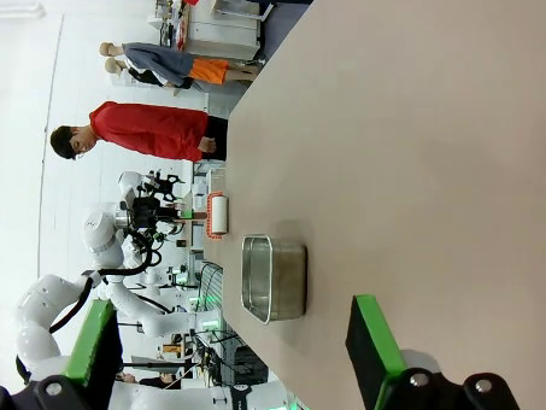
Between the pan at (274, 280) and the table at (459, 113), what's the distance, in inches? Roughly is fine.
14

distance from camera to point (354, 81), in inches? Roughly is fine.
19

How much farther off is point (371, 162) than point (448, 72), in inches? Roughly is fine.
5

